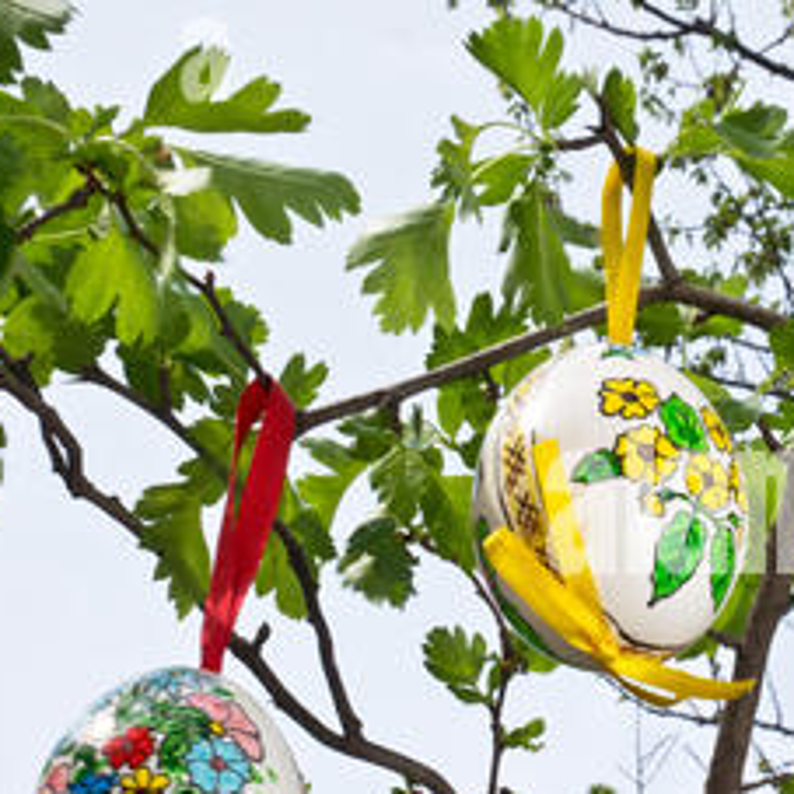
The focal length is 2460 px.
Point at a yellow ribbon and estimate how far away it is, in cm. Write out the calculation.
Position in the image: (582, 599)
Edges: (533, 449), (673, 701)
Span in pixels = √((673 - 533)² + (701 - 449)²) = 288 px
True span ≈ 4.7 cm
Depth = focal length · true span / span in pixels = 2460 · 4.7 / 288 = 40.1 cm
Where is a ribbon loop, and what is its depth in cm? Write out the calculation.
Position in the image: (246, 512)
Edges: (211, 669), (274, 383)
Span in pixels = √((274 - 211)² + (669 - 383)²) = 293 px
True span ≈ 5.0 cm
Depth = focal length · true span / span in pixels = 2460 · 5.0 / 293 = 42.0 cm
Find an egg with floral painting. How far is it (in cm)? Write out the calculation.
Position in the image: (617, 494)
Edges: (561, 355), (676, 652)
Span in pixels = √((676 - 561)² + (652 - 355)²) = 318 px
True span ≈ 5.3 cm
Depth = focal length · true span / span in pixels = 2460 · 5.3 / 318 = 41.0 cm
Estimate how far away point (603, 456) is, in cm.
40.4
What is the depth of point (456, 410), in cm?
53.3
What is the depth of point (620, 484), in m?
0.403
